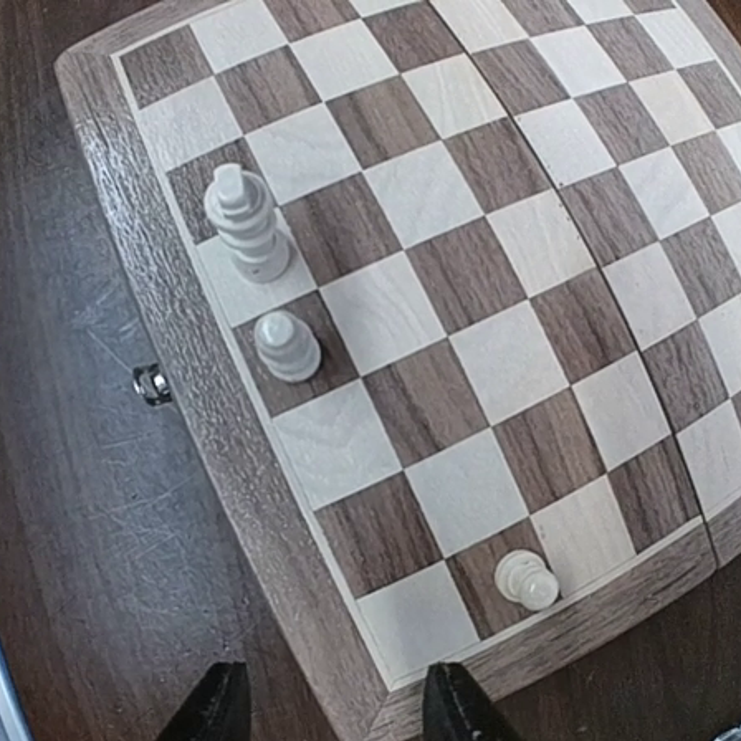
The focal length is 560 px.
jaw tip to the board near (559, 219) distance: 15.6 cm
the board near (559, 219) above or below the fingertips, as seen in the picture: above
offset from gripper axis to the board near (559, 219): right: 7.5 cm and up: 7.1 cm
